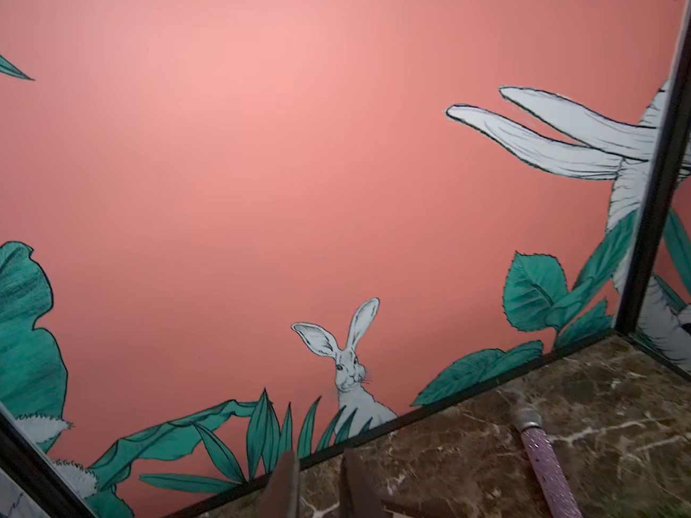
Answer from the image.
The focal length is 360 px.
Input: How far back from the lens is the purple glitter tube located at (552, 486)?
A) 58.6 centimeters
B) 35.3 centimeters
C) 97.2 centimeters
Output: A) 58.6 centimeters
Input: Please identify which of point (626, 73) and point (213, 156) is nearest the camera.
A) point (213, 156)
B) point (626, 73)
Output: A) point (213, 156)
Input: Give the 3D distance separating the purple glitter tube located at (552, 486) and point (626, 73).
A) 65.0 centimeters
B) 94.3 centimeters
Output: A) 65.0 centimeters
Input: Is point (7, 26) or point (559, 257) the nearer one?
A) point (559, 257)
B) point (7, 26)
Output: B) point (7, 26)
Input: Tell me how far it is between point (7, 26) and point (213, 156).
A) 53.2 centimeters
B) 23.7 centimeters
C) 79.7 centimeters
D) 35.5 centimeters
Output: B) 23.7 centimeters
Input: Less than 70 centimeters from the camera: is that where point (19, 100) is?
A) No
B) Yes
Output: B) Yes
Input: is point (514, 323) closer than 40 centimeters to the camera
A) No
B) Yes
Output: A) No
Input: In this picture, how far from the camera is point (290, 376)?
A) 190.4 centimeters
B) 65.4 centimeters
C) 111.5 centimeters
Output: B) 65.4 centimeters
